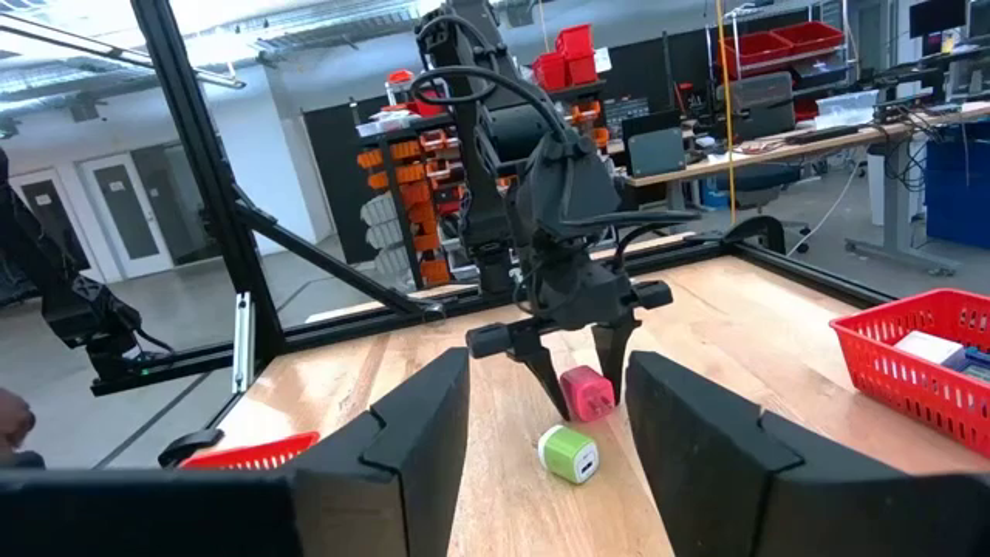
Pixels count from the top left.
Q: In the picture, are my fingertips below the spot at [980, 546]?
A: no
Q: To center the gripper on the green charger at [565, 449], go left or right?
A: right
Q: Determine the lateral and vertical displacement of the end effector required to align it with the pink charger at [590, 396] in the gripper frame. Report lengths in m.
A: right 0.066 metres and down 0.179 metres
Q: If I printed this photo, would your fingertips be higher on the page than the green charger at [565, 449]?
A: yes
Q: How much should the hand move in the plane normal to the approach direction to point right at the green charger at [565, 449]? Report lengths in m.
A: right 0.037 metres and down 0.181 metres
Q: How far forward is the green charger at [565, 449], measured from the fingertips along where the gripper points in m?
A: about 0.198 metres
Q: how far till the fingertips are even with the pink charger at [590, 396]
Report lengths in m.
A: about 0.262 metres
